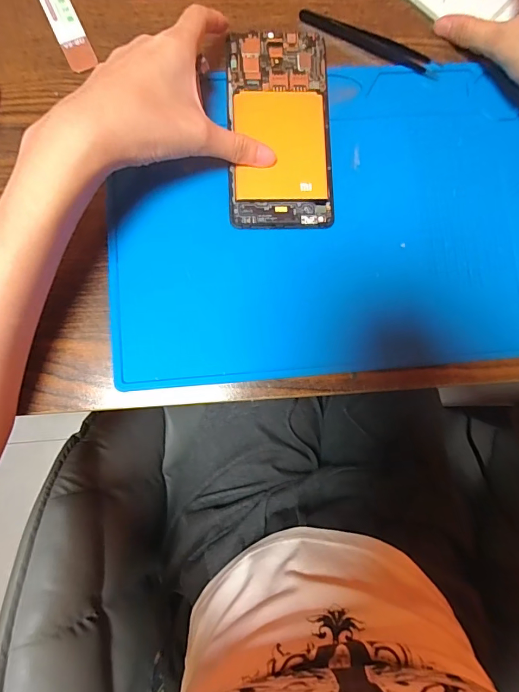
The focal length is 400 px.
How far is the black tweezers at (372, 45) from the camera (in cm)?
30.9
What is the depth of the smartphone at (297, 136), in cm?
29.1
